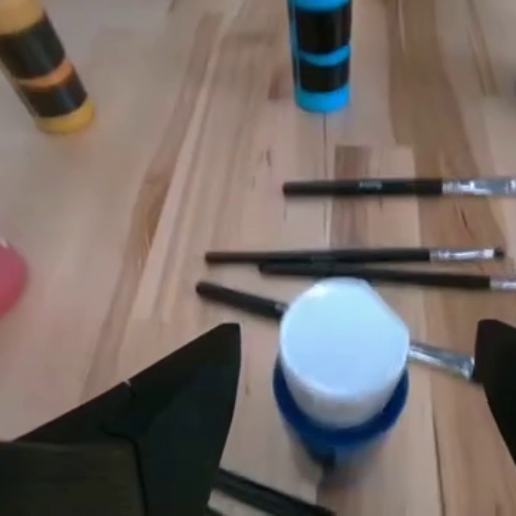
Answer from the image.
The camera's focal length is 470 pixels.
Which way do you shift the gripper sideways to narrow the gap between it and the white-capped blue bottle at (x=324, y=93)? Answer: Left.
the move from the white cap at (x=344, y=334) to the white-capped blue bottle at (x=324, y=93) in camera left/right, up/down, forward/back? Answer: Left 0.004 m; up 0.112 m; forward 0.177 m.
